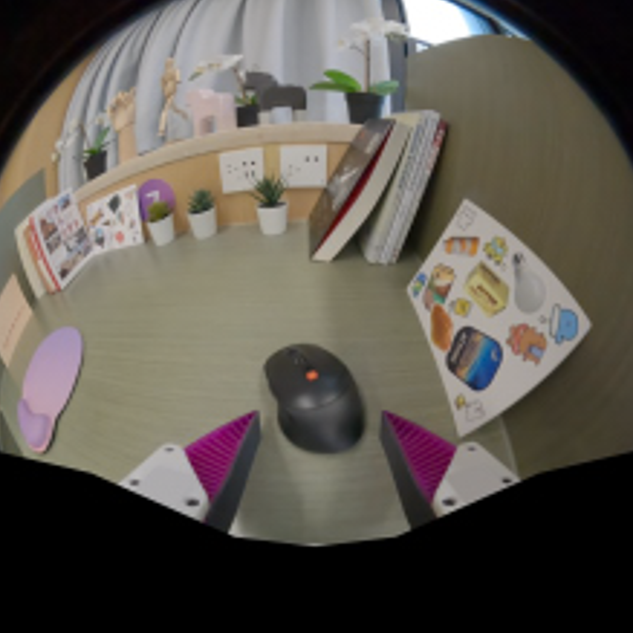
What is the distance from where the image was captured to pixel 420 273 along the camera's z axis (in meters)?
0.305

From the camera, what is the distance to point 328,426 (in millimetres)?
171

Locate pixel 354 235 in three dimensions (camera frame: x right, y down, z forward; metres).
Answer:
(0.069, -0.148, 0.444)

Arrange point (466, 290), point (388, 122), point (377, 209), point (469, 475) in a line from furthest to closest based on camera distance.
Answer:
point (377, 209) → point (388, 122) → point (466, 290) → point (469, 475)

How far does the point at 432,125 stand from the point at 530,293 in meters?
0.242

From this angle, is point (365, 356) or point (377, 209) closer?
point (365, 356)

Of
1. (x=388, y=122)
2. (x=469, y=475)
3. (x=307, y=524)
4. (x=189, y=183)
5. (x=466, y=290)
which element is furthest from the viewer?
(x=189, y=183)

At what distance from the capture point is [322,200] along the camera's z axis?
1.444 ft

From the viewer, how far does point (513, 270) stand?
0.548 feet

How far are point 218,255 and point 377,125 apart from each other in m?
0.337

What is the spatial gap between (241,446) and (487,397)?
189 millimetres

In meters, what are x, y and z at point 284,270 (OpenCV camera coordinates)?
(-0.047, -0.068, 0.368)

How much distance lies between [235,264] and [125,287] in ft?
0.700

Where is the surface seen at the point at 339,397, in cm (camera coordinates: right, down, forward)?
(1.7, 5.9, 17.9)

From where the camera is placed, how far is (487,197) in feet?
0.650

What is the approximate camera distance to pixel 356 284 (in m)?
0.340

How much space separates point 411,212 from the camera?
0.318 m

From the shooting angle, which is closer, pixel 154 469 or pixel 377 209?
pixel 154 469

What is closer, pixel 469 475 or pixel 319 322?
pixel 469 475

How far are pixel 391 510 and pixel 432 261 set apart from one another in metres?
0.272

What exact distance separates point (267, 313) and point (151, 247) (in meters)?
0.379

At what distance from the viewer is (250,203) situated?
0.475 m

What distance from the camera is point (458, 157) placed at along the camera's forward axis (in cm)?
23.0
